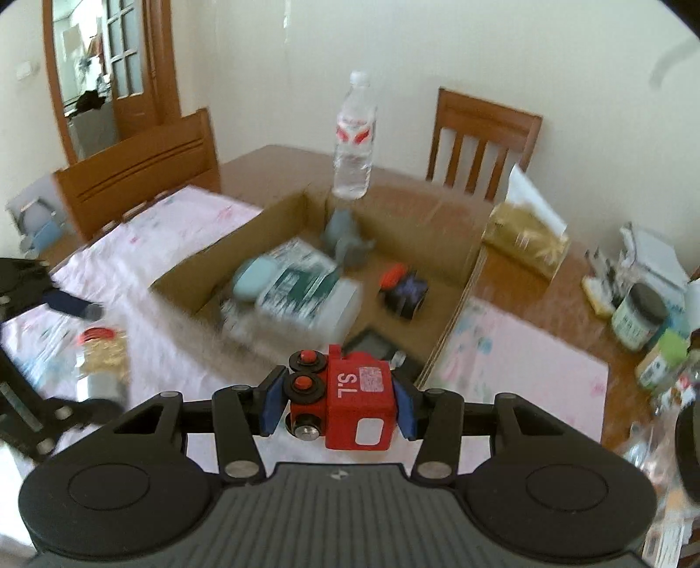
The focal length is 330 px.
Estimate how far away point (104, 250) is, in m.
0.436
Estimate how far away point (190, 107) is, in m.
1.686
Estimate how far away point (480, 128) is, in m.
0.964
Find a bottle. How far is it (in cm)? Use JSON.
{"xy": [353, 133], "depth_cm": 46.7}
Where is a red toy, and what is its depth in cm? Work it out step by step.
Location: (341, 399)
Edges: (288, 396), (394, 398)
Apparent span = √((394 - 288)² + (398 - 396)²) = 106 px
Real span ≈ 4.0 cm
Distance from the camera = focal length × real span / apparent span = 330 × 4.0 / 106 = 12.5 cm
